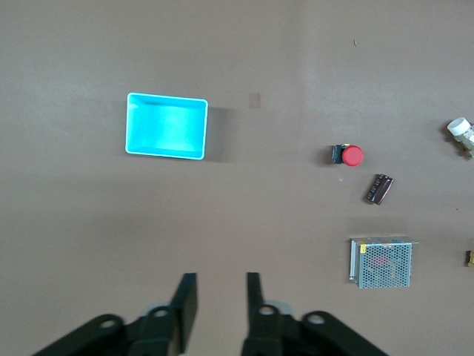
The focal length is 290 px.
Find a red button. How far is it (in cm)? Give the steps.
Pixel: (352, 153)
Edge pixels: (342, 155), (363, 155)
Apparent size = 363 - 342 = 21 px
Physical size: about 3.9 cm
Distance = focal length * physical size / apparent size = 290 * 3.9 / 21 = 53.9 cm
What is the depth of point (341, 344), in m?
0.094
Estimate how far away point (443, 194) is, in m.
0.616
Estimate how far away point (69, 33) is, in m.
0.557
